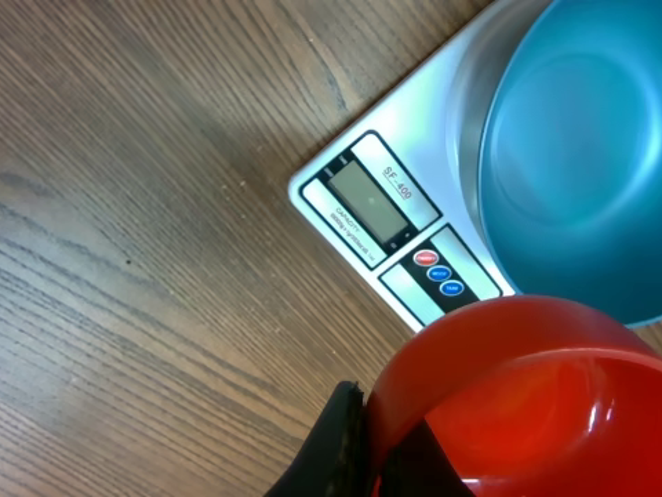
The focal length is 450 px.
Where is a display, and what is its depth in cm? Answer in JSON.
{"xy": [353, 185], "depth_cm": 25.4}
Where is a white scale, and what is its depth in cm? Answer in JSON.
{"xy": [384, 192], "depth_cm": 25.7}
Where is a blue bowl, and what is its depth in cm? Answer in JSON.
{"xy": [653, 118], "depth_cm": 25.1}
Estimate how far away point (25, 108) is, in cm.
22.2
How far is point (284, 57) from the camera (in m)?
0.241
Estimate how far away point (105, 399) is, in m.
0.283
